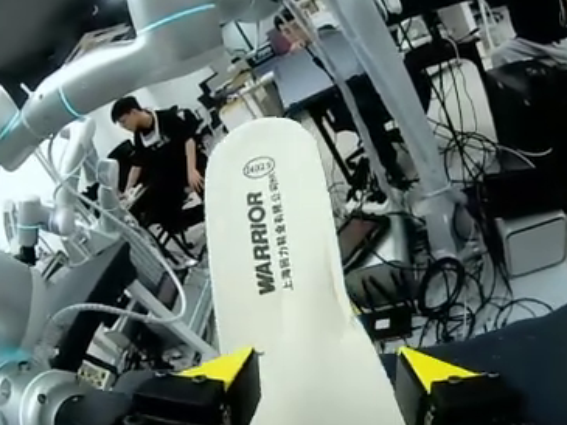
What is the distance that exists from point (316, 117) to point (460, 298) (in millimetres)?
914

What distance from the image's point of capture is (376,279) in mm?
1052

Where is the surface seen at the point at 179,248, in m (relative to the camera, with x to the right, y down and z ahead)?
(-0.886, 0.295, 2.677)

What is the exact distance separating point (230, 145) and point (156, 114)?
7.919ft

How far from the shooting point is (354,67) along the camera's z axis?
3.803 feet

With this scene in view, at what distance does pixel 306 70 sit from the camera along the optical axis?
1.28 metres

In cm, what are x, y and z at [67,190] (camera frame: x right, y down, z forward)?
(-87.3, -10.4, 111.3)

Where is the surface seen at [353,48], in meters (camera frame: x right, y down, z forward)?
(0.160, -0.410, 0.731)

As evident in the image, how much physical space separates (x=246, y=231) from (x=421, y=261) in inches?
44.51

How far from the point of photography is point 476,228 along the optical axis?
1024mm

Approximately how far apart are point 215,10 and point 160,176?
6.863 feet

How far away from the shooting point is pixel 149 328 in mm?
1625

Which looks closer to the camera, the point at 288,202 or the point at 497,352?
the point at 288,202

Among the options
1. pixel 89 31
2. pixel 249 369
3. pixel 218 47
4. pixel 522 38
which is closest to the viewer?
pixel 249 369

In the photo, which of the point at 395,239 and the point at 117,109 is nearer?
the point at 395,239

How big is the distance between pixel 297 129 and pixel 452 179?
101.8cm

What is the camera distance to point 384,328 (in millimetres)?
1048

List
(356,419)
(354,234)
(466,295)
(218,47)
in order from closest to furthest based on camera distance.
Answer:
(356,419) < (218,47) < (466,295) < (354,234)

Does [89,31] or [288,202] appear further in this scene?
[89,31]

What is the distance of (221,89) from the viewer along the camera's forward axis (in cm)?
626.0

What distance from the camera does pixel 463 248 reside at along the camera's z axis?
1.04 meters

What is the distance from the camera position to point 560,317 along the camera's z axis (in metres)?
0.20

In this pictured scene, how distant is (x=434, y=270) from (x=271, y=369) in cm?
108.5
